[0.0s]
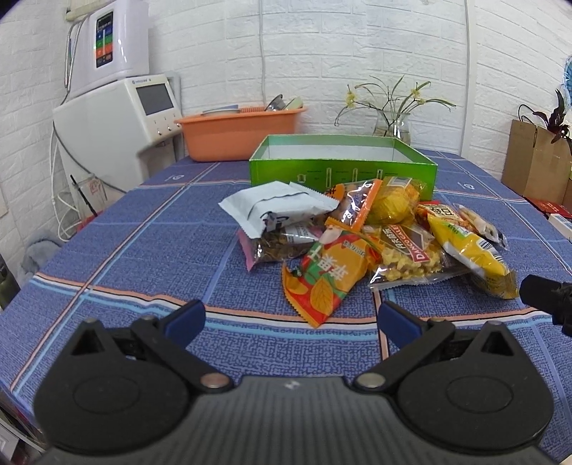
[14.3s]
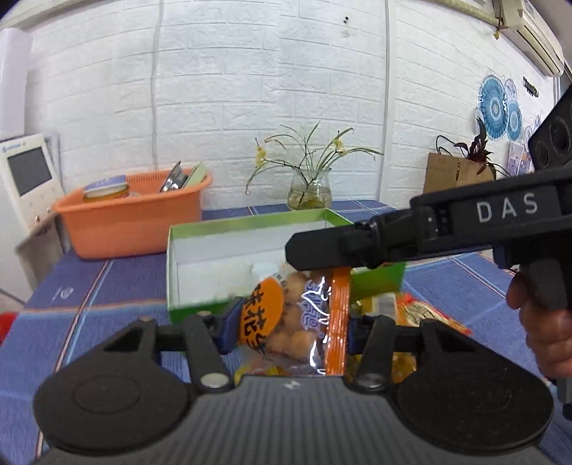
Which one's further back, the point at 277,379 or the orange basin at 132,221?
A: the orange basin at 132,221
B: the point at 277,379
A: the orange basin at 132,221
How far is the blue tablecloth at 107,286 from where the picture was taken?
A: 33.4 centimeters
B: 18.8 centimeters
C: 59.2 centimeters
A: 33.4 centimeters
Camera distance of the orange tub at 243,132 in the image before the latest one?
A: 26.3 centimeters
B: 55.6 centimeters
B: 55.6 centimeters
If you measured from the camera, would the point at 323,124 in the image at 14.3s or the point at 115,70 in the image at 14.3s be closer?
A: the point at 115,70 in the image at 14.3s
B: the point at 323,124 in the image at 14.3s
A: the point at 115,70 in the image at 14.3s
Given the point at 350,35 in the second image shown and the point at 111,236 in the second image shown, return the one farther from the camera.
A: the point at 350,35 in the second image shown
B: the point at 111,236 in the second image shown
A: the point at 350,35 in the second image shown
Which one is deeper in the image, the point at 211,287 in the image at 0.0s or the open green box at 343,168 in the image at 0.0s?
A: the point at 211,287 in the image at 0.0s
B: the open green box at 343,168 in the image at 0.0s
B: the open green box at 343,168 in the image at 0.0s
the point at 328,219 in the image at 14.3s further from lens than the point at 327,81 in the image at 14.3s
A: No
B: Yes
A: No
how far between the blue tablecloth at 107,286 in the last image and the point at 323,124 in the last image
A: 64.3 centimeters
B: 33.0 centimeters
A: 64.3 centimeters
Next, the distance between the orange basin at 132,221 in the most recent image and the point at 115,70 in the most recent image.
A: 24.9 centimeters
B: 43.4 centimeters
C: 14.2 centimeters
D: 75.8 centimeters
B: 43.4 centimeters
